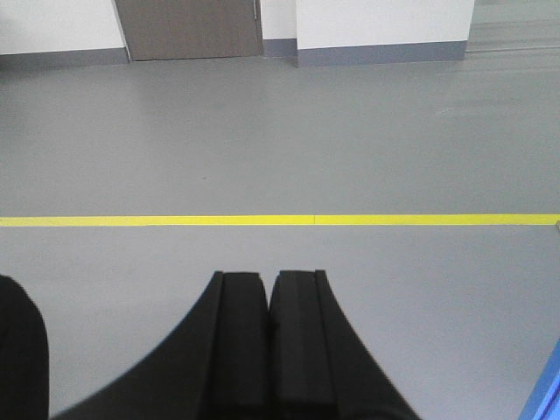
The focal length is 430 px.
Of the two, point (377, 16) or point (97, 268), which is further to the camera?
point (377, 16)

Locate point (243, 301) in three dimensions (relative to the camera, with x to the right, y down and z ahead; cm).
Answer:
(-0.7, 3.0, 11.7)

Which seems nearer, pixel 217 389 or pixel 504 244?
pixel 217 389

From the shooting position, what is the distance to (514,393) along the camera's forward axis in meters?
0.952

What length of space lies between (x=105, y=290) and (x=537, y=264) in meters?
1.259

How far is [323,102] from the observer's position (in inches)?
87.19

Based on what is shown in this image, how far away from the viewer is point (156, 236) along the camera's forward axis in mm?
1483

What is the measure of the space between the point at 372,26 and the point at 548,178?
1334 mm

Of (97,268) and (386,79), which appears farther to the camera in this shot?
(386,79)

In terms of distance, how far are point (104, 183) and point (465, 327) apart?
4.623 feet

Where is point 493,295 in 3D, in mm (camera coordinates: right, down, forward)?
(599, 281, 1165)

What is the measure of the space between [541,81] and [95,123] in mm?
2261

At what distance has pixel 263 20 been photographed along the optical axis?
8.920 ft

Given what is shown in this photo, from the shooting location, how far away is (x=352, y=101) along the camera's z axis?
2.185 m

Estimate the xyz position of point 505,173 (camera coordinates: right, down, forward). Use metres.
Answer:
(0.866, -0.061, 1.597)

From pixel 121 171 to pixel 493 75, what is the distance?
192.5 centimetres

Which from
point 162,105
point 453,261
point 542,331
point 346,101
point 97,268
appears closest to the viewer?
point 542,331

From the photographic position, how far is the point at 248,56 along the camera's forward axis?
2.863 meters

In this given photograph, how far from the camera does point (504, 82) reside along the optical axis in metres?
2.197

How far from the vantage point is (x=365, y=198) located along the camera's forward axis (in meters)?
1.553

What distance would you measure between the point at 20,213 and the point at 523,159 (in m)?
1.923

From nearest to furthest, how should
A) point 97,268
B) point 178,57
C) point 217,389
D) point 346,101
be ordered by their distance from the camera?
point 217,389
point 97,268
point 346,101
point 178,57

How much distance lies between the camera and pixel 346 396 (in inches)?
3.40
